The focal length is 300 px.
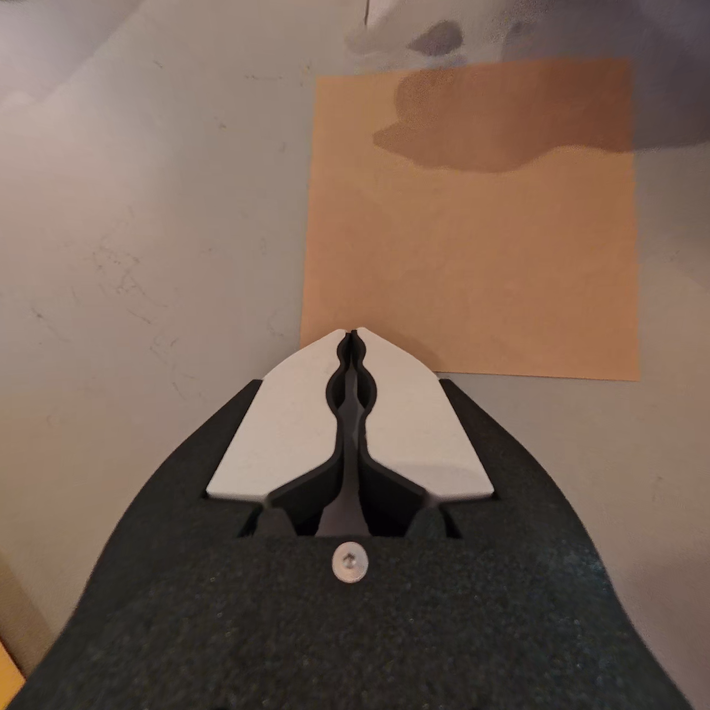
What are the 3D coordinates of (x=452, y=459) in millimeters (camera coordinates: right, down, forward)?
(23, 25, 70)

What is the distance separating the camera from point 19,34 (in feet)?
0.589

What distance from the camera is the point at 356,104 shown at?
0.155 m

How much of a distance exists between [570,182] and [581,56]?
64 millimetres

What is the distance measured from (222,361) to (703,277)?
8.91 inches

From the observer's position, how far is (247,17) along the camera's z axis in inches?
6.51

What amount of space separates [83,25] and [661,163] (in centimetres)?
32.2

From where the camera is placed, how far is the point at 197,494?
6.3 cm

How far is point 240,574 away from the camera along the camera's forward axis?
4.7 centimetres

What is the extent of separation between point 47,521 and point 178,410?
0.294 ft

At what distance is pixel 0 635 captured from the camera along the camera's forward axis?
0.495 feet

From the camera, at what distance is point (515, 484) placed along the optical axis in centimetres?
6.5

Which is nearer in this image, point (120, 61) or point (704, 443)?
point (704, 443)

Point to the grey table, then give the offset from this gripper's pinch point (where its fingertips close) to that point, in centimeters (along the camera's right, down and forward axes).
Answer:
(154, 230), offset (-10.7, -5.7, 1.8)

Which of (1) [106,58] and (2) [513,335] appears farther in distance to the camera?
(1) [106,58]

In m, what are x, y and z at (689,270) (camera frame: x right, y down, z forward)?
(0.149, -0.038, 0.133)

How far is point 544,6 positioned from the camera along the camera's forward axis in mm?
149
